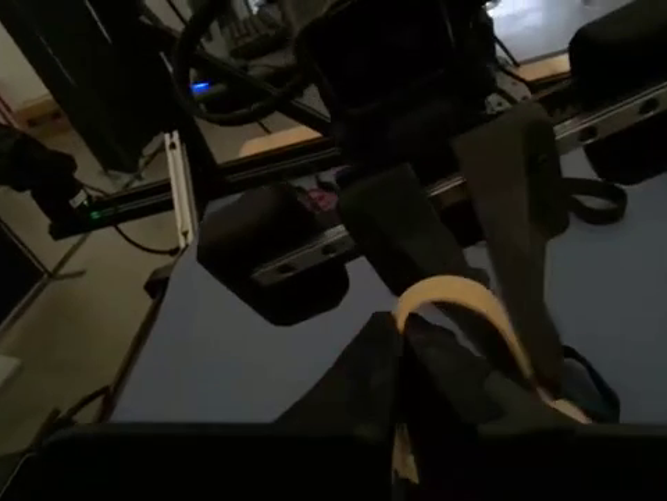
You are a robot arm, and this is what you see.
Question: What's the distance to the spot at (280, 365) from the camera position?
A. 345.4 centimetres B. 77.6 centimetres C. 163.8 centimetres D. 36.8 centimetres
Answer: D.

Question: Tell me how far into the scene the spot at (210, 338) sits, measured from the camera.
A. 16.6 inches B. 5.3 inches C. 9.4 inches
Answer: A.

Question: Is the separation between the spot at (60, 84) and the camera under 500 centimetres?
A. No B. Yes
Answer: B.

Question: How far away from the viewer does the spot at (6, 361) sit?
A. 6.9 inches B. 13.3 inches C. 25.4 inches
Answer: C.

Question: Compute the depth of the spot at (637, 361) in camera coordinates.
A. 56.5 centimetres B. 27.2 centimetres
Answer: B.

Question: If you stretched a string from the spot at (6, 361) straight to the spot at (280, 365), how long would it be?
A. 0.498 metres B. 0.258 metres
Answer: A.

